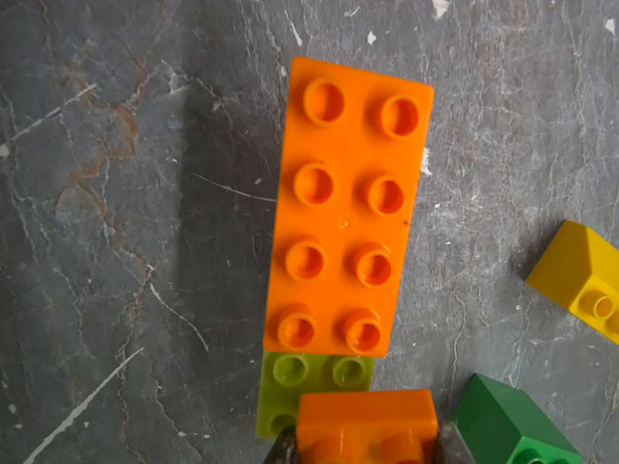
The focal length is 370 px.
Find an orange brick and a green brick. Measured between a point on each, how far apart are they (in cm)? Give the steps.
Orange brick: at (359, 115), depth: about 7.5 cm
Green brick: at (526, 456), depth: about 13.8 cm
Gap across the image: about 11.5 cm
Depth gap = 13.8 - 7.5 = 6.3 cm
Distance = sqrt(gap across the image^2 + depth gap^2) = sqrt(11.5^2 + 6.3^2) = 13.1 cm
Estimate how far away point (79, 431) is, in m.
0.145
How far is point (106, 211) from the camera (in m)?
0.129
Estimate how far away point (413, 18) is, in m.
0.133
